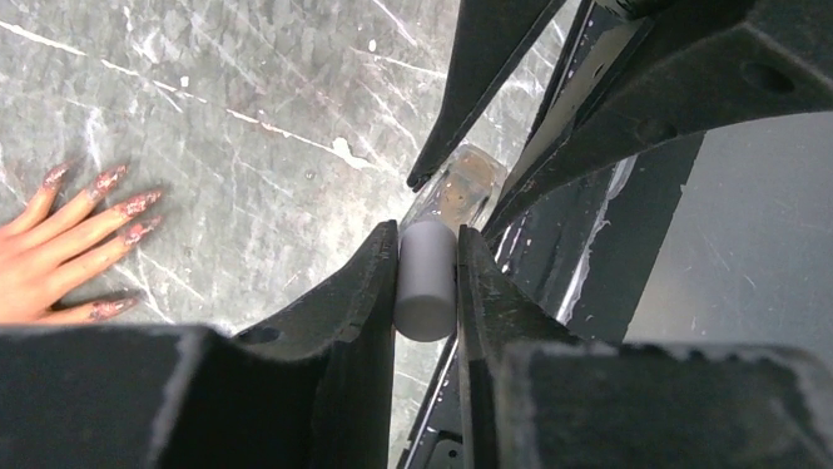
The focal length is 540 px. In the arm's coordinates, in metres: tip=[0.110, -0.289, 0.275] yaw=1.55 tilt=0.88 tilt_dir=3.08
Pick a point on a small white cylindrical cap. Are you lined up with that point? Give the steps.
Small white cylindrical cap: pixel (425, 296)
Spot straight below the gripper: (433, 234)
Gap right in the picture ≈ -0.003 m
Gap up in the picture ≈ -0.010 m
Picture right, in the arm's axes = (cos(yaw), sin(yaw)) = (cos(1.55), sin(1.55)) = (0.021, 1.000)
Picture up, in the arm's axes = (-sin(yaw), cos(yaw)) = (-1.000, 0.021)
Move = gap right × picture right + gap up × picture up = -0.003 × (0.021, 1.000) + (-0.010) × (-1.000, 0.021) = (0.010, -0.003) m
Target = tip + move = (0.110, -0.289) + (0.010, -0.003) = (0.120, -0.292) m
Distance to move = √(0.010² + (-0.003)²) = 0.010 m
Lined up (within 0.02 m)? 0.010 < 0.02, so yes
